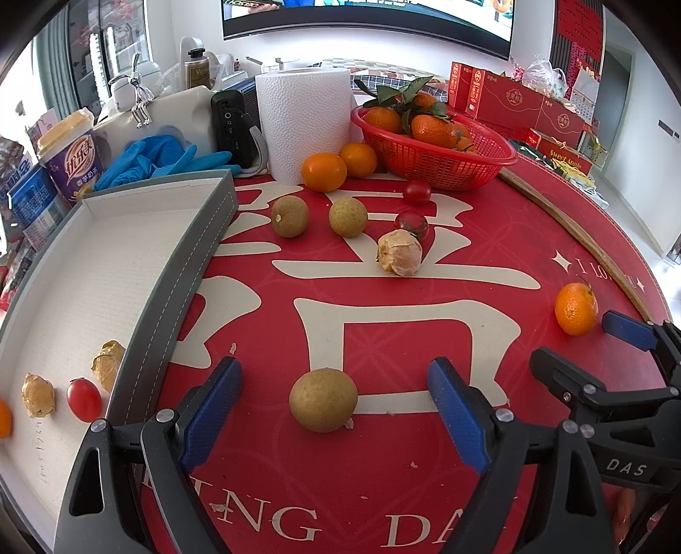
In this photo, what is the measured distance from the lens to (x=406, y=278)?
0.152 m

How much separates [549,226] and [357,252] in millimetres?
211

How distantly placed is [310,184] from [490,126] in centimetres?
136.7

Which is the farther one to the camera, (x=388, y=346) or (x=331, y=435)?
(x=388, y=346)

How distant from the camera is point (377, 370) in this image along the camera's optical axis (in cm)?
11.6

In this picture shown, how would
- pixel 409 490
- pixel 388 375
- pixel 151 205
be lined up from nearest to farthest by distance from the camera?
pixel 409 490
pixel 388 375
pixel 151 205

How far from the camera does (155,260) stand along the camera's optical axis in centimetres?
15.6

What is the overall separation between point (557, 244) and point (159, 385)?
1.052 feet

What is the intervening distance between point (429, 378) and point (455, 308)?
4.9 cm

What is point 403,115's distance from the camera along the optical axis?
0.202 m

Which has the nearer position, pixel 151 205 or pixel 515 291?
pixel 515 291

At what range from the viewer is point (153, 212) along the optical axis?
192 millimetres

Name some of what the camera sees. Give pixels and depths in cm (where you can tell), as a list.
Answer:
- cherry tomato (84, 399)
- brown longan (323, 400): 8.6 cm
- grey tray (178, 273): 12.0 cm
- paper towel roll (304, 123): 18.0 cm
- papery husked fruit (399, 258): 13.8 cm

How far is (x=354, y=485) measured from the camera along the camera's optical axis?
8.2 cm

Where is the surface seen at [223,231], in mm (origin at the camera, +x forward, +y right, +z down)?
(173, -83, -33)

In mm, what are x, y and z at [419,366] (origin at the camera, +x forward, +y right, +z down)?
(117, 38, 43)

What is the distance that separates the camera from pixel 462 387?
8.4 centimetres

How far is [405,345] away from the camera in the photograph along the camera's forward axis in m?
0.125
